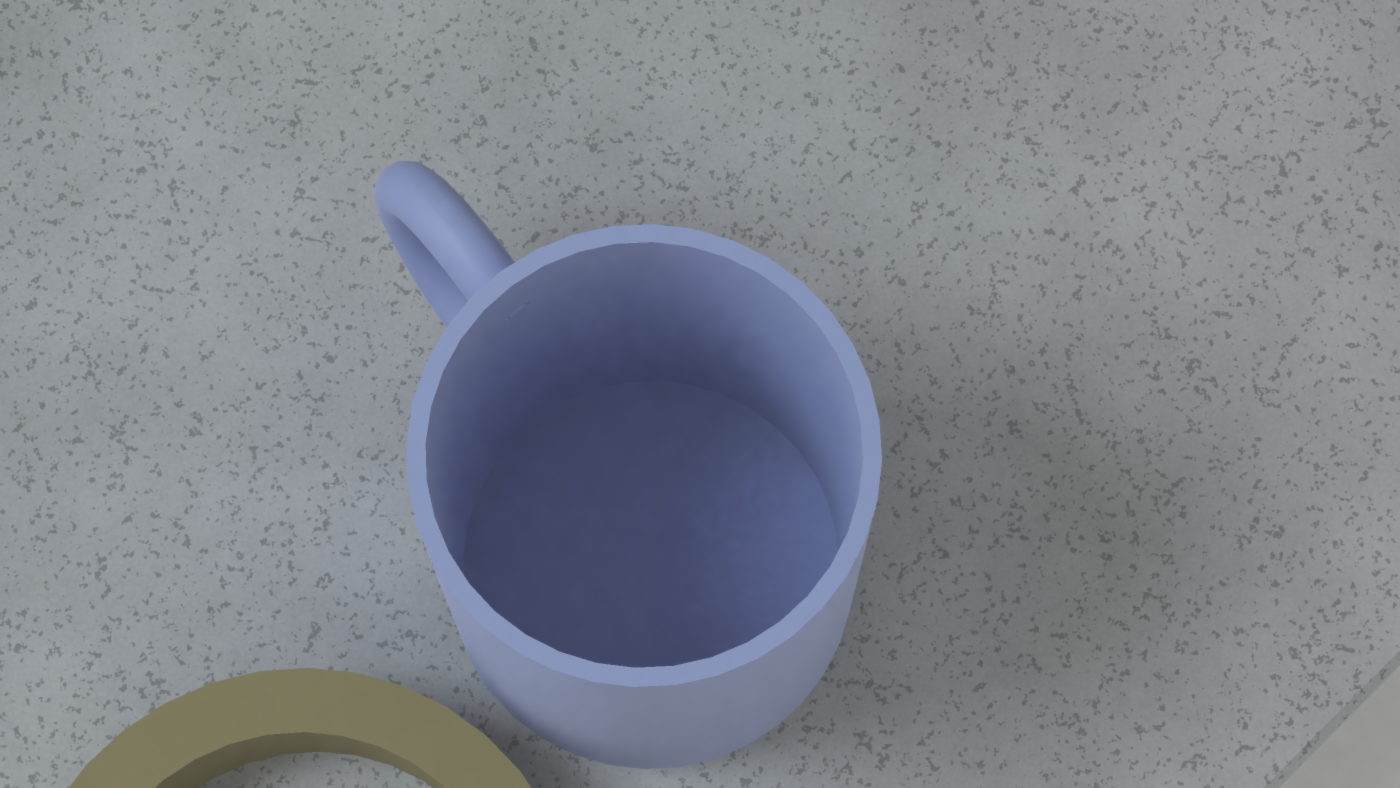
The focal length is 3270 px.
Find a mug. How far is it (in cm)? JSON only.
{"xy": [634, 476], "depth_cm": 60.4}
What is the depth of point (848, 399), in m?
0.526
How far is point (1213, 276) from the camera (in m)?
0.618
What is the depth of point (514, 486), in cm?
60.3
